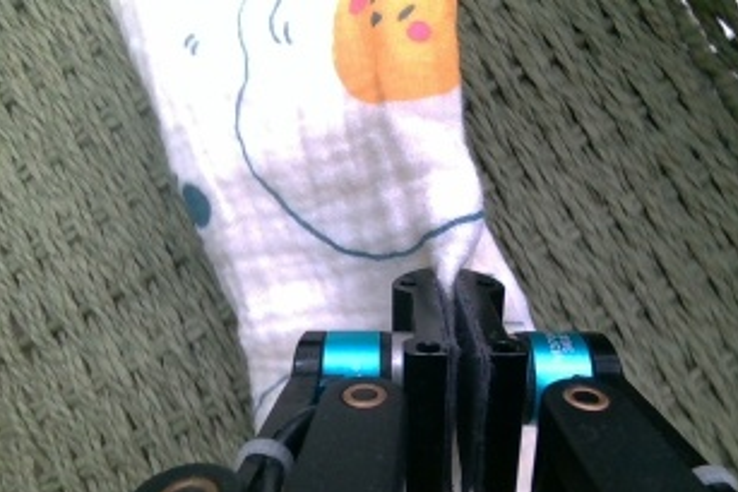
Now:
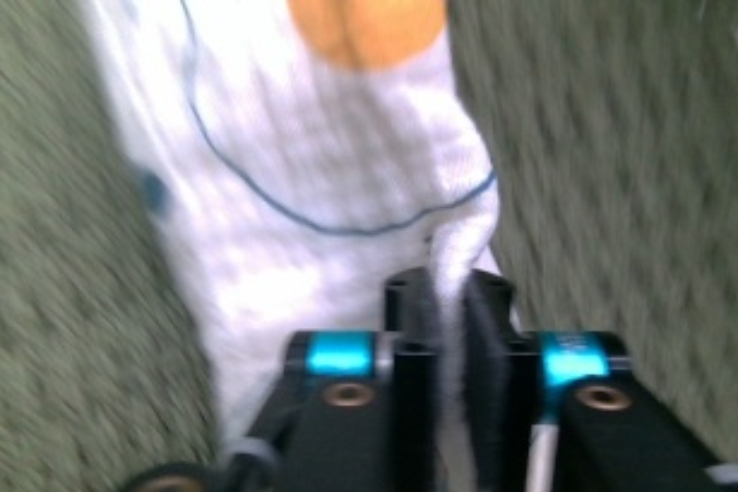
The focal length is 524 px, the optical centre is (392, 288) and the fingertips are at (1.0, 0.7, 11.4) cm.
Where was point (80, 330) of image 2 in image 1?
[115, 314]
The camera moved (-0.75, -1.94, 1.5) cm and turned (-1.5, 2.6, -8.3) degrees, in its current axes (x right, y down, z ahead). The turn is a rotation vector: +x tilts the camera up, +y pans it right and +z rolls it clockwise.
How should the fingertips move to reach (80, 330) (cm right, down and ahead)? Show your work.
In image 1: (115, 314)
Lens distortion: small
With the camera's turn undone = (115, 314) rotated by (1.5, -2.6, 8.3) degrees = (84, 258)
Disparity in y = 258 - 330 = -72 px
Pixels from centre = 258 - 288 = -30 px
Depth = (focal length × move down - pixels from centre × move ahead) / disparity = (524 × (-1.94) - (-30) × 1.5) / (-72) = (-1016.56 - (-45)) / (-72) = -971.56 / (-72) = 13.5 cm
Right of the camera = (x - centre x) × depth / focal length = (80 - 392) × 13.5 / 524 = -8.0 cm
Down from the camera = (y - centre y) × depth / focal length = (330 - 288) × 13.5 / 524 = 1.1 cm
From the fingertips = (right, down, depth) - fingertips = (-8.0, 1.1, 13.5) - (1.0, 0.7, 11.4) = (-9.0, 0.4, 2.1) cm
Between the fingers? no
